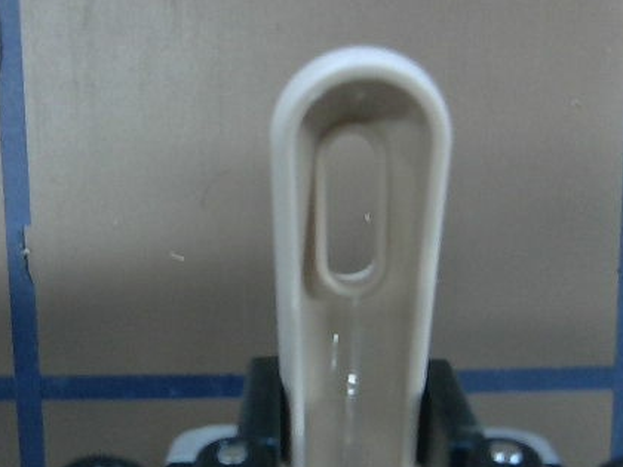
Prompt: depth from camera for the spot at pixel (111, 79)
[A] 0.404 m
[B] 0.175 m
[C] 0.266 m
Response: C

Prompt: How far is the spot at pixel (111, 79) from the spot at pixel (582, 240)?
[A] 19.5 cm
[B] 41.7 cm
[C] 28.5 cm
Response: A

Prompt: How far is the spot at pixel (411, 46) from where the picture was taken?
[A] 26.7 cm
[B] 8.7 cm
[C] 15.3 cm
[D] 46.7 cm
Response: A

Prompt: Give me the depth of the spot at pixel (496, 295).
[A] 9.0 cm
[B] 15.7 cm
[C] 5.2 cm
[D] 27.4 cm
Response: D

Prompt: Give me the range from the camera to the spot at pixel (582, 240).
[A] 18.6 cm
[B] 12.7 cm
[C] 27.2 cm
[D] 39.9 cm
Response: C

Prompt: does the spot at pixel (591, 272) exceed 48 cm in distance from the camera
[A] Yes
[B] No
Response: B

